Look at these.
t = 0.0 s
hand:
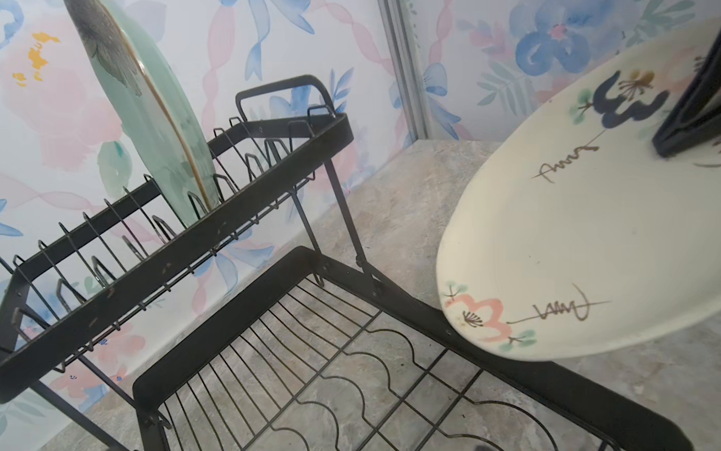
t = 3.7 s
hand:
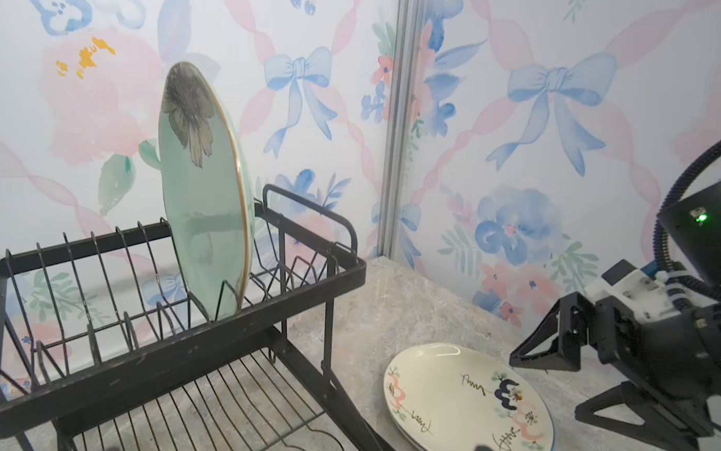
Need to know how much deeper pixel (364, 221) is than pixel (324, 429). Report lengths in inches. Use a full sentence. The depth of pixel (364, 221) minus the depth of pixel (324, 429) comes out to 17.4 inches.
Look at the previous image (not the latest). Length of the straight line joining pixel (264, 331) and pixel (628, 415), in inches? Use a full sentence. The distance separating pixel (264, 331) and pixel (628, 415) is roughly 15.1 inches.
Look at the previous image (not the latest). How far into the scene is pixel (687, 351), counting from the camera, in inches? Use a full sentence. The range from the camera to pixel (687, 351) is 12.5 inches.
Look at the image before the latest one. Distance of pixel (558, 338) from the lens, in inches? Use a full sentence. The distance between the camera and pixel (558, 338) comes out to 7.8 inches.
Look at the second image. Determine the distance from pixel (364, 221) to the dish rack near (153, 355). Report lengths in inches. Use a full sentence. The Euclidean distance from pixel (364, 221) to the dish rack near (153, 355) measures 27.5 inches.
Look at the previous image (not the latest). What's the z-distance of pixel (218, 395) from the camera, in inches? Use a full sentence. The distance between the lens and pixel (218, 395) is 16.0 inches.
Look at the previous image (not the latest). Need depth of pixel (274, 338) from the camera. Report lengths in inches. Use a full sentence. In camera coordinates, pixel (274, 338) has a depth of 18.1 inches.
